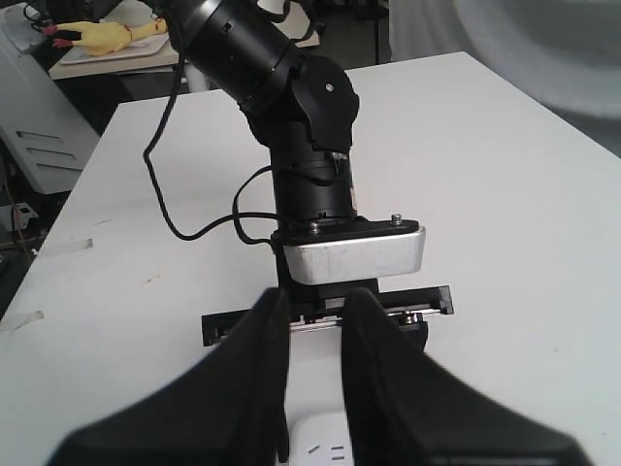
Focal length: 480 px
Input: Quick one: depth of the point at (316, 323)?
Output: 310 mm
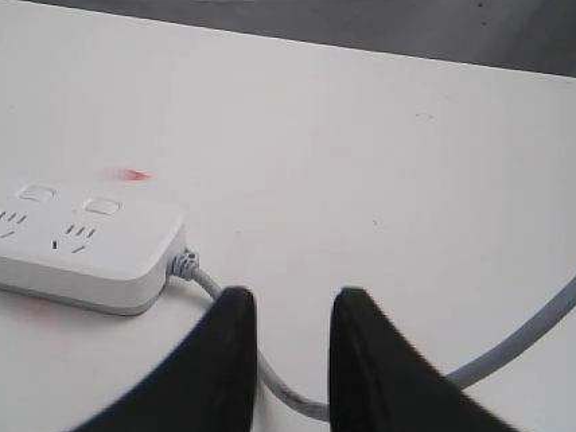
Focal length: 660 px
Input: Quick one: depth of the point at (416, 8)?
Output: 1192 mm
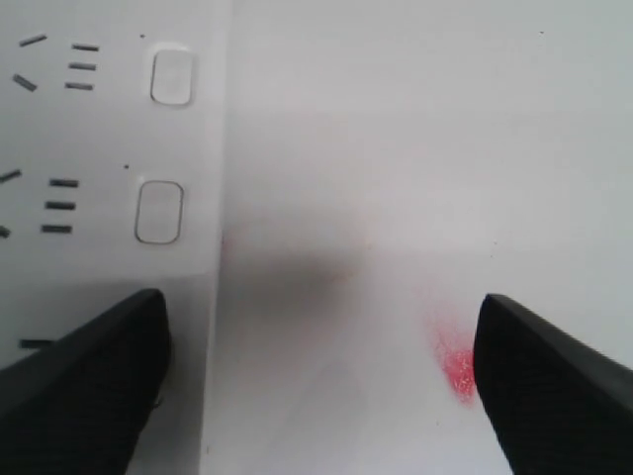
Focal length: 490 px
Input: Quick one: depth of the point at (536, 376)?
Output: 92 mm
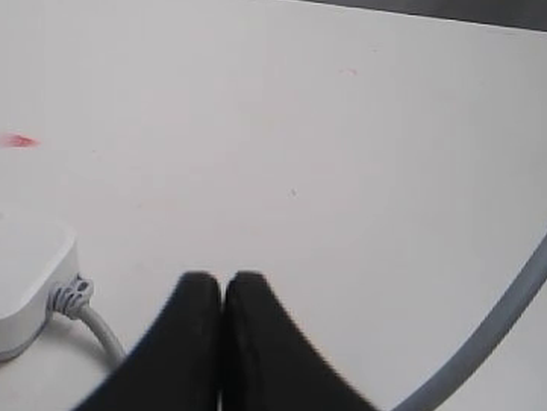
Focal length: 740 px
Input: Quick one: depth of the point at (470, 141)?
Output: 516 mm
